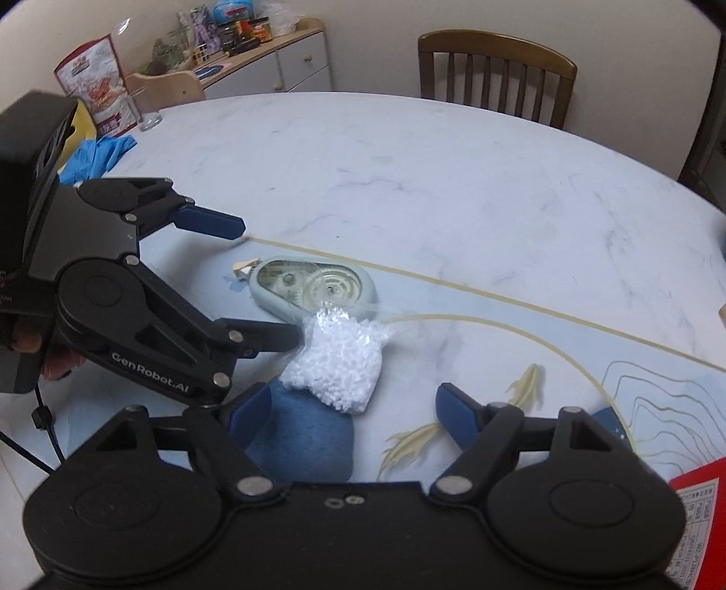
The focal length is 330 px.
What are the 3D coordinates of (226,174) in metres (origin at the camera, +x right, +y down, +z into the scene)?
(-0.138, -0.145, 0.323)

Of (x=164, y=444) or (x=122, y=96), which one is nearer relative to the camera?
(x=164, y=444)

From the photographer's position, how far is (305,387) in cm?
16.6

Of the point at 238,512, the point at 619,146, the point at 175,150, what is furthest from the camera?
the point at 619,146

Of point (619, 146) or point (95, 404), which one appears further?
point (619, 146)

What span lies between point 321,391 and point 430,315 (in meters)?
0.082

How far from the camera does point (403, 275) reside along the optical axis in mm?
221

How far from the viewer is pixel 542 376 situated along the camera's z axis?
17.1cm

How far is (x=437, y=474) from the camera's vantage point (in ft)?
0.490

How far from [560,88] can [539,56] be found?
0.107 metres

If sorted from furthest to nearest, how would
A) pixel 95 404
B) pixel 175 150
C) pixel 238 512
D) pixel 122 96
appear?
pixel 122 96 > pixel 175 150 > pixel 95 404 > pixel 238 512

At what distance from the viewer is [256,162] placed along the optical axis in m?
0.329

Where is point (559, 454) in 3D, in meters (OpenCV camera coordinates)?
(0.048, 0.034, 0.064)

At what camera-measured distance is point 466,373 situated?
178mm

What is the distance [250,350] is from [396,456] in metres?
0.089

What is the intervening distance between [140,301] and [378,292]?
14.1cm

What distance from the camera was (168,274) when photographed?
0.808ft

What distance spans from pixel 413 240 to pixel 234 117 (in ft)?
1.224

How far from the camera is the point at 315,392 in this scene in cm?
16.5

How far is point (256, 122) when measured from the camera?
0.394 meters

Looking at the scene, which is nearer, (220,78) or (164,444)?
(164,444)

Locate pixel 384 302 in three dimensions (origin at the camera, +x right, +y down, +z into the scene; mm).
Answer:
(18, -4, 210)

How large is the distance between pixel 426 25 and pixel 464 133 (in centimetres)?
77.8
